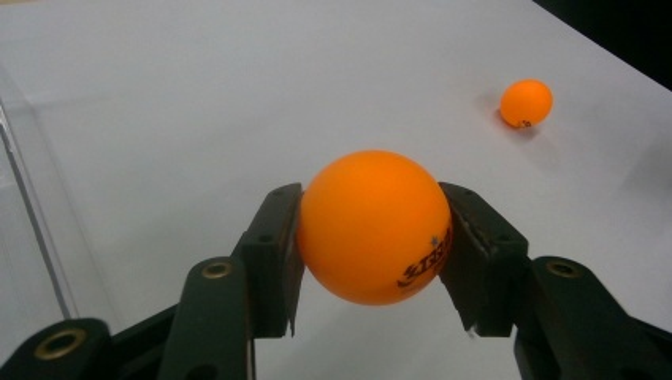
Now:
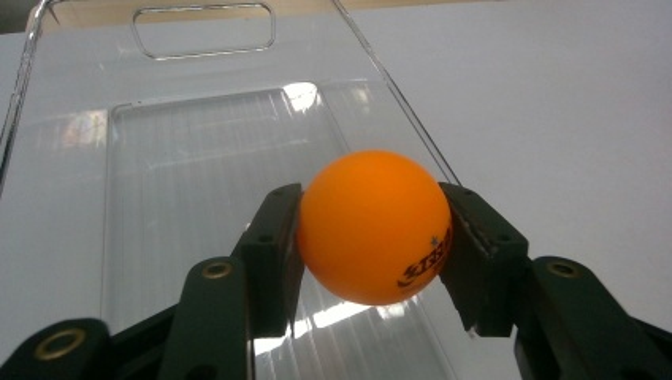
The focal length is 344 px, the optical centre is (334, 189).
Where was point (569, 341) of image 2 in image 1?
on the gripper
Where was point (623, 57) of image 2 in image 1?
[416, 26]
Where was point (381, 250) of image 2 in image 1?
moved
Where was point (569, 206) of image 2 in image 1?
hidden
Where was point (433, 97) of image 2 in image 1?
[198, 97]
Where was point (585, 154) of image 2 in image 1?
[369, 138]
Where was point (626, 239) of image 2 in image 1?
hidden
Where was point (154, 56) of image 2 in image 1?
out of view
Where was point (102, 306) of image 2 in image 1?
out of view
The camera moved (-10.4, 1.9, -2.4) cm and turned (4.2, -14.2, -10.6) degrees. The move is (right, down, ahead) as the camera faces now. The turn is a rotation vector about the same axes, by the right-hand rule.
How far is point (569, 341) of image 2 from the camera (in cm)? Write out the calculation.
Same point in image 1: it moves with the camera, so can't triangulate
Depth ≈ 4.6 cm
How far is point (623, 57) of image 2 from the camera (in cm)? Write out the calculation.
Same point in image 1: (416, 26)
Lens distortion: small
Without the rotation = (416, 26) rotated by (-4.2, 14.2, 10.6) degrees = (539, 68)
Parallax in x = 539 - 623 = -84 px
Pixels from centre = 539 - 334 = 205 px
Depth = (focal length × move right - pixels from centre × move ahead) / parallax = (344 × (-10.4) - 205 × (-2.4)) / (-84) = (-3577.6 - (-492)) / (-84) = -3085.6 / (-84) = 36.7 cm
